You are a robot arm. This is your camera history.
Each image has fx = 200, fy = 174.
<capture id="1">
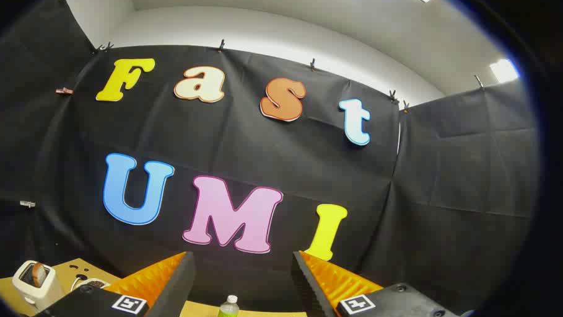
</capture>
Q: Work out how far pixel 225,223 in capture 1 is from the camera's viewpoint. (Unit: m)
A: 0.698
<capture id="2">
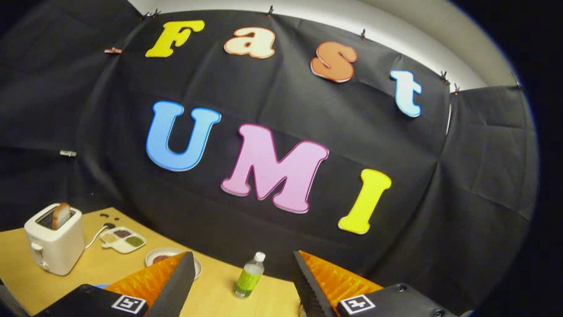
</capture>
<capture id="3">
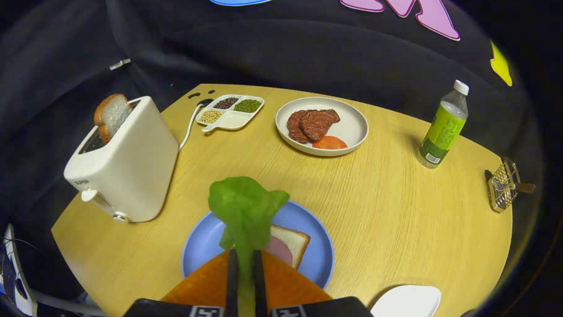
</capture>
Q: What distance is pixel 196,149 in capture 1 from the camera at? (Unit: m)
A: 0.729
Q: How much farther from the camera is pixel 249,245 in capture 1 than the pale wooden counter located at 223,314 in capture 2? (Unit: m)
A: 0.314
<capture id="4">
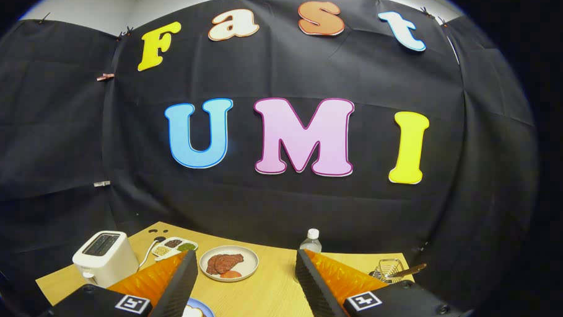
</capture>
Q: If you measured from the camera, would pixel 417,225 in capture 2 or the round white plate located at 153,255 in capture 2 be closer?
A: round white plate located at 153,255 in capture 2
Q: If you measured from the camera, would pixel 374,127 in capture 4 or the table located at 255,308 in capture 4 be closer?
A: table located at 255,308 in capture 4
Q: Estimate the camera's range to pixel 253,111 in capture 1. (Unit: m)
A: 0.817
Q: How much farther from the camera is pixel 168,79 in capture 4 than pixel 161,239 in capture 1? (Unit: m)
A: 0.139
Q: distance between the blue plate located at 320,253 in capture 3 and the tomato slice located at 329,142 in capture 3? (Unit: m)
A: 0.241
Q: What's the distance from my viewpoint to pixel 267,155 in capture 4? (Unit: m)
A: 0.737
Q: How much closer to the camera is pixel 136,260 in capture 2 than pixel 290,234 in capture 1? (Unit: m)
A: 0.279
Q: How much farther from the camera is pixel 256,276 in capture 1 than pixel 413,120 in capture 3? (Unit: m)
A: 0.220
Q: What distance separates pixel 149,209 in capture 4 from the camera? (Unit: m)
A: 0.904
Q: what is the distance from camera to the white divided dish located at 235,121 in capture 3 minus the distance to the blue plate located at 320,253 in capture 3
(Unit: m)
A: 0.228
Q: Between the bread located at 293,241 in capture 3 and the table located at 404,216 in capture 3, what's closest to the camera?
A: bread
